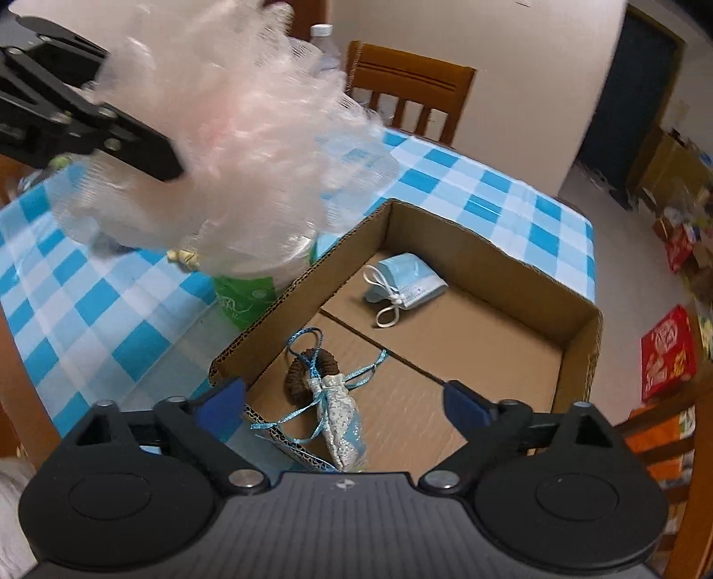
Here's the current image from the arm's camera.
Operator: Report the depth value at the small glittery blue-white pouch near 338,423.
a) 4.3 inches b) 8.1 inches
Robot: b)
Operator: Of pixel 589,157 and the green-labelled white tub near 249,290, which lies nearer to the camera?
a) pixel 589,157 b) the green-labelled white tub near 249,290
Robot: b)
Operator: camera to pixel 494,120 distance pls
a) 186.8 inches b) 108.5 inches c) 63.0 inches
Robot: c)
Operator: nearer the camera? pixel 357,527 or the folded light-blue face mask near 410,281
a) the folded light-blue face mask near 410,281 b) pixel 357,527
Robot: b)
